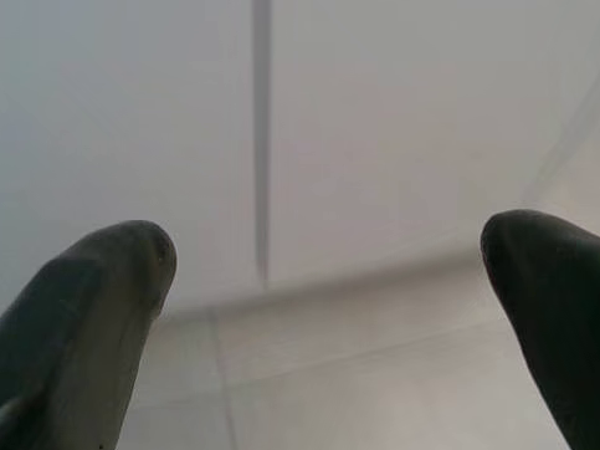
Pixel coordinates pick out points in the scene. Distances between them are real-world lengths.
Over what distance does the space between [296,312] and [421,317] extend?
0.205 m

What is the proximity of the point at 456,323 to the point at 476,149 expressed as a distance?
1.206ft

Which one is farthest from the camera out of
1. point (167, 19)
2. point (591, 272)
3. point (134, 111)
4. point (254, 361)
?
point (254, 361)

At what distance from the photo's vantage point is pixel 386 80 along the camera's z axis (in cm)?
44.7

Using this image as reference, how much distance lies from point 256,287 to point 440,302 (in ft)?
1.060

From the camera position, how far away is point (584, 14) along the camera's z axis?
430 mm

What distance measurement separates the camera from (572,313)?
7.3 centimetres

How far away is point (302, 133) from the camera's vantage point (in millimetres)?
485

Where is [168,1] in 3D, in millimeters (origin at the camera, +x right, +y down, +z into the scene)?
(-95, -161, 351)

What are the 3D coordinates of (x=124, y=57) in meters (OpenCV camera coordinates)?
(-0.136, -0.130, 0.380)

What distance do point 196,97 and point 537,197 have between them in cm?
47.6

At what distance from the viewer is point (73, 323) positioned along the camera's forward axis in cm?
6.4

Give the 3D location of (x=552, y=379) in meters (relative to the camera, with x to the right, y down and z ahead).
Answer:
(0.040, 0.024, 0.080)

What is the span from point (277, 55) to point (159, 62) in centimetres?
9.5

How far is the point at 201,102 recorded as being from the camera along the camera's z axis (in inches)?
16.97

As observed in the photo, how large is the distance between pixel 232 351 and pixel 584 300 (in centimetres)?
72.2

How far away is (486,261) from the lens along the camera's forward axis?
0.342 feet

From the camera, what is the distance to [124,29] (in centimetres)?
36.1

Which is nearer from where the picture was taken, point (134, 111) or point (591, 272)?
point (591, 272)

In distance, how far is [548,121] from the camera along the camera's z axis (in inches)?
21.23

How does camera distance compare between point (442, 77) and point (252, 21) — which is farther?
point (442, 77)

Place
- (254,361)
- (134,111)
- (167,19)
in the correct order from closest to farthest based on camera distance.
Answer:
(167,19)
(134,111)
(254,361)

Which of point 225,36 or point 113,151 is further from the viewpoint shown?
point 113,151
